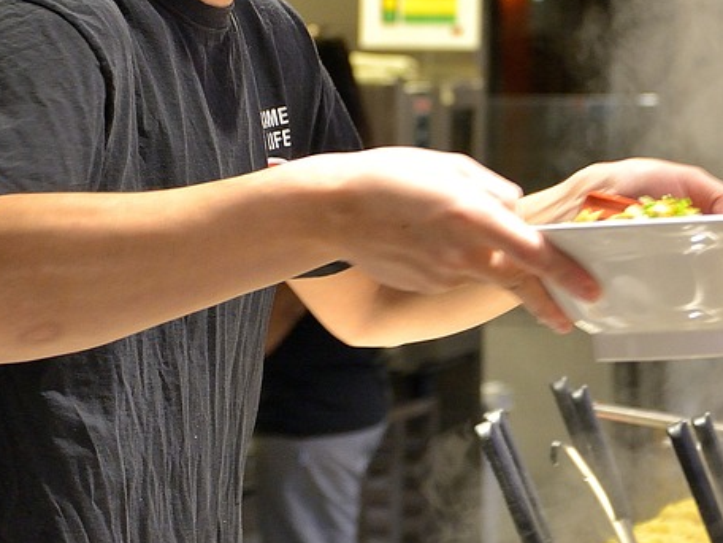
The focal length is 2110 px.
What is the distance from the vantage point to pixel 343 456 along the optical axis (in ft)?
15.7

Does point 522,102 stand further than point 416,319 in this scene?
Yes

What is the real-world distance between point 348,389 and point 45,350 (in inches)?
133

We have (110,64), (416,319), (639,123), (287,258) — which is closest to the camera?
(287,258)

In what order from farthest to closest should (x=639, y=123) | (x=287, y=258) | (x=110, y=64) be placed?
(x=639, y=123), (x=110, y=64), (x=287, y=258)

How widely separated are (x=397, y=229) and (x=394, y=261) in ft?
0.08

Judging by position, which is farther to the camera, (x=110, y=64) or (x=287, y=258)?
(x=110, y=64)

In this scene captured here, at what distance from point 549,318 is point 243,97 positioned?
500 millimetres

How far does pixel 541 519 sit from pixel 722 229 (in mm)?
1026

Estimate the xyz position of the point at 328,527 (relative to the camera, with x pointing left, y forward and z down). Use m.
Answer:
(0.07, 4.82, 0.58)

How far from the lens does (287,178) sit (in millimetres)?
1279

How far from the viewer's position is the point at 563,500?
3.75 meters

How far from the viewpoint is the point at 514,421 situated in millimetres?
5764

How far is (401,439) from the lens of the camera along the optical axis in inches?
235

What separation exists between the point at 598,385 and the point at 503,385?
0.29 metres

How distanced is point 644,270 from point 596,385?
4.50m

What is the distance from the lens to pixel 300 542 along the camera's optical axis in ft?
15.7

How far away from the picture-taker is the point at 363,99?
607 centimetres

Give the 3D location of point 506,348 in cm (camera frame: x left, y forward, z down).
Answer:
(-40, 592, 21)

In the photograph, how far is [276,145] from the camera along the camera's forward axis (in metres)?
1.87

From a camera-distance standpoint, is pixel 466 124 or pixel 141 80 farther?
pixel 466 124

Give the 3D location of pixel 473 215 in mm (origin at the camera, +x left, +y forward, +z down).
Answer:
(-65, 1232, -33)

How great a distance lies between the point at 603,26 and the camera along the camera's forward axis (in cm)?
1269
